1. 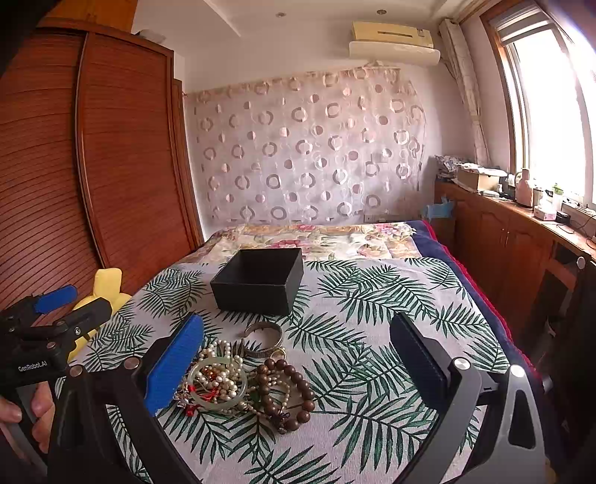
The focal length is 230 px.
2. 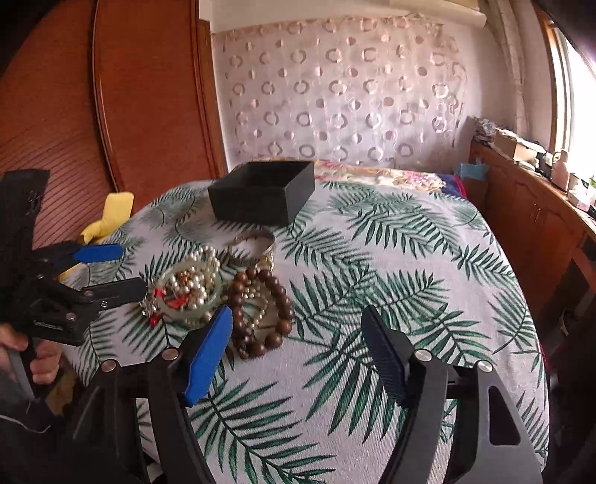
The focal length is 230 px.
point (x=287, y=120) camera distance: 76.7 in
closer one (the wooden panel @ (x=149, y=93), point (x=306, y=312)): point (x=306, y=312)
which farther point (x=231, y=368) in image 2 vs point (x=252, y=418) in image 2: point (x=231, y=368) in image 2
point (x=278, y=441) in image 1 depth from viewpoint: 6.4 in
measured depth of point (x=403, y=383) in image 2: 2.5 in
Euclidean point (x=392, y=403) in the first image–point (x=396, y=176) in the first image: 84.2 in
